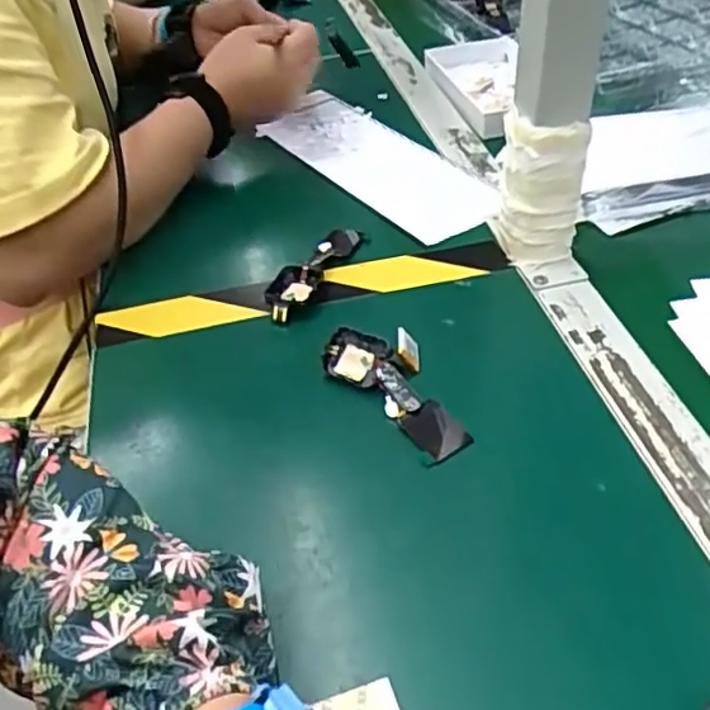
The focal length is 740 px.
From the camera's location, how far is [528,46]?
0.455 meters

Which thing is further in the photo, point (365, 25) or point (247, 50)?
point (365, 25)

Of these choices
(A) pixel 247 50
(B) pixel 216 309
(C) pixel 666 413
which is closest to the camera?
(C) pixel 666 413

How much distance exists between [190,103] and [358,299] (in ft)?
0.828

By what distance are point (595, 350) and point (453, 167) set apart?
249 mm

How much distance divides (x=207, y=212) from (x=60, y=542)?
1.379ft

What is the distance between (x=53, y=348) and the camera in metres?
0.699

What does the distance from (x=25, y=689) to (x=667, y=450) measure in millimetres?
327

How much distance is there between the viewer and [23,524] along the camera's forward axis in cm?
29.7

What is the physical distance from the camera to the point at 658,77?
2.459 ft

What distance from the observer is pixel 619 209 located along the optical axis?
57.3 cm

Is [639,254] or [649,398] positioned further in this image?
[639,254]

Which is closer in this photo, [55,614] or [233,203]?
[55,614]

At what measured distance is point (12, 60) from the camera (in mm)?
503

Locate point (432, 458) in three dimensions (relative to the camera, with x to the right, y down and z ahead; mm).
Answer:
(43, 57, 410)

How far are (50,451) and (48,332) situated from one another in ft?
1.334

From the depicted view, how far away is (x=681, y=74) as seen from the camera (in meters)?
0.750

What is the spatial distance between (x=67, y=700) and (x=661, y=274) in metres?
0.484

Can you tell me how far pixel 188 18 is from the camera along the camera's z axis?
0.773 metres

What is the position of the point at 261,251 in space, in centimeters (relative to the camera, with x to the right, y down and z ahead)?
(-8.4, -9.3, 66.4)

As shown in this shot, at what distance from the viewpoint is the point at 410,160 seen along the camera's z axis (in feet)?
2.184

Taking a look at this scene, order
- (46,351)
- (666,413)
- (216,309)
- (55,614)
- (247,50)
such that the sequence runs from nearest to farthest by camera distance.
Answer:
(55,614), (666,413), (216,309), (247,50), (46,351)

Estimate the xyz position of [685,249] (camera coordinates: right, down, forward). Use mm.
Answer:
(254, -82, 569)
